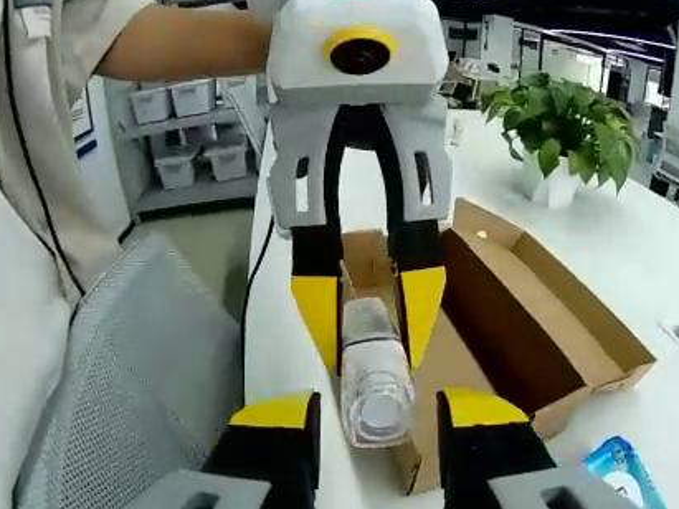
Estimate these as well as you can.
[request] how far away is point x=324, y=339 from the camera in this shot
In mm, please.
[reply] Somewhere near 154mm.
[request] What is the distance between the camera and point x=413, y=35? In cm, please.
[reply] About 10.4cm.
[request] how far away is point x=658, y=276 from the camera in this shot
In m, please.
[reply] 0.436m or so.
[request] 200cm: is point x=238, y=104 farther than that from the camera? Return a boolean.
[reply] false
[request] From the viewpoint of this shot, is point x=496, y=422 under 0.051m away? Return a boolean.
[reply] false
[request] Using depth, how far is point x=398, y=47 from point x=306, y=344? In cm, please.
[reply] Estimated: 34.6cm.
